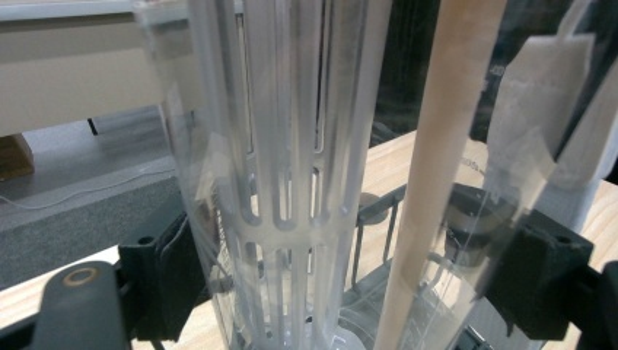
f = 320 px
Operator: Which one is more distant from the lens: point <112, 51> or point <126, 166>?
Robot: Farther: point <126, 166>
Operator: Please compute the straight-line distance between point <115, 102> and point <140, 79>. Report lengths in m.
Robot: I'd say 0.14 meters.
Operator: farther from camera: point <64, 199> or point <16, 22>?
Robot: Point <64, 199> is further.
